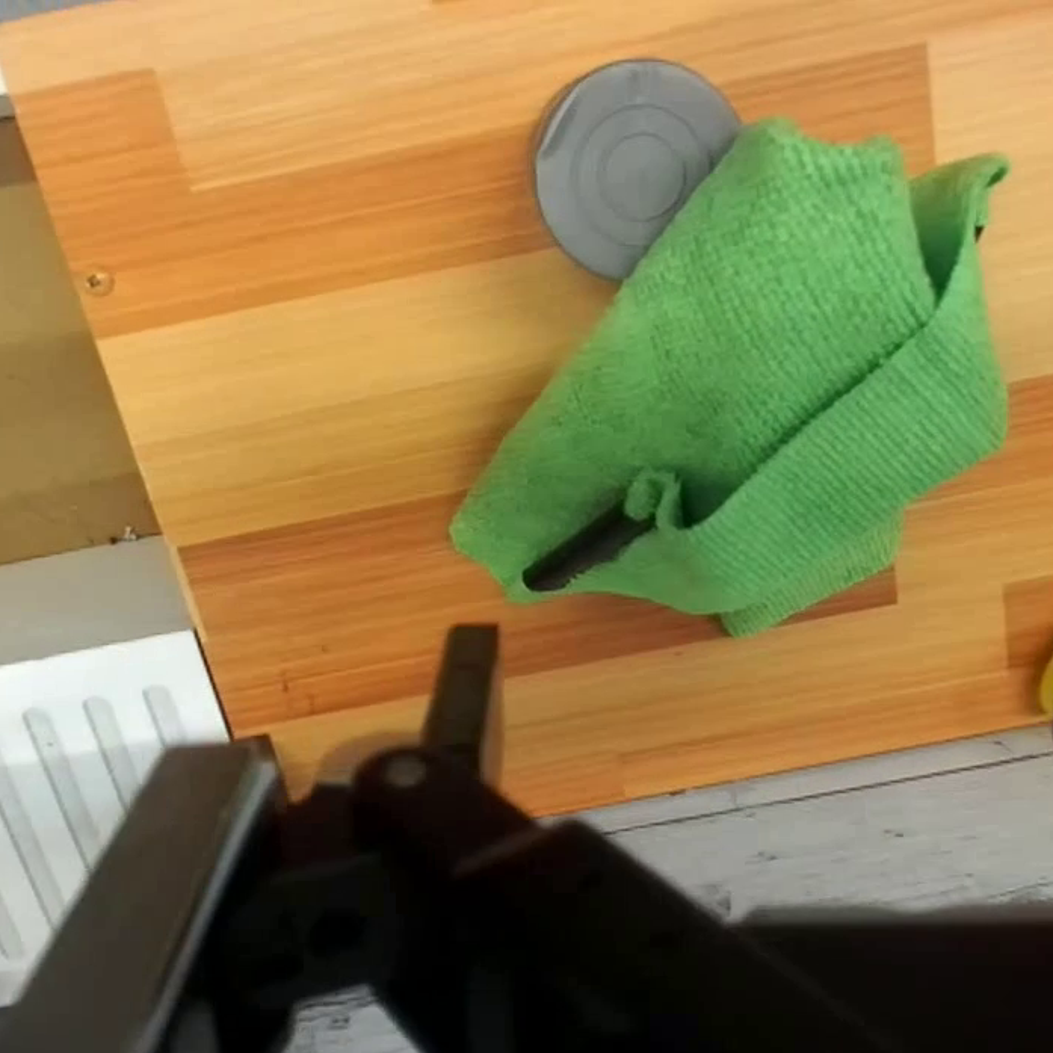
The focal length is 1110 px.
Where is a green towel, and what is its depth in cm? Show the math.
Position in the image: (772, 396)
Opposite edges: (628, 280), (913, 499)
Size in pixels = √((913 - 628)² + (499 - 280)²) = 359 px
True size ≈ 7.9 cm
Depth = focal length · true size / size in pixels = 1110 · 7.9 / 359 = 24.4 cm
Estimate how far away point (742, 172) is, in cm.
21.8
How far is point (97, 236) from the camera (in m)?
0.283
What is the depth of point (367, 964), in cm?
11.6
